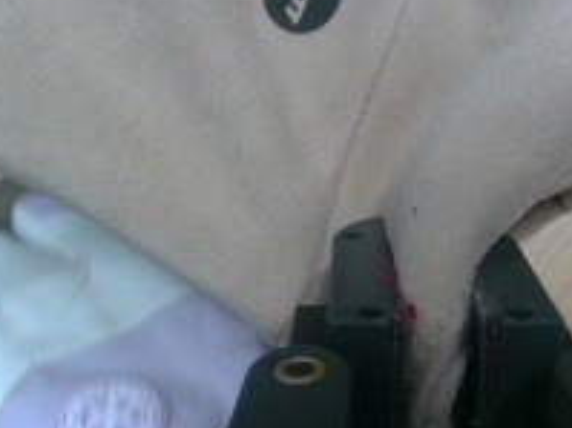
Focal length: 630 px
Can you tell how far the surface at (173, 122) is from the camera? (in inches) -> In this image, the depth of the surface at (173, 122) is roughly 4.5 in.
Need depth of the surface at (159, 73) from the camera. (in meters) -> The z-distance from the camera to the surface at (159, 73) is 0.116 m.
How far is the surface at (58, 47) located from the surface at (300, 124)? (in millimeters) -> In the real scene, the surface at (58, 47) and the surface at (300, 124) are separated by 43 mm, point to point.
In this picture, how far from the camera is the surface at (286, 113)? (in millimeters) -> From where the picture was taken, the surface at (286, 113) is about 117 mm away.
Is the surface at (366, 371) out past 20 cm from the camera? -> no
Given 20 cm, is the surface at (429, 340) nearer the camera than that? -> yes
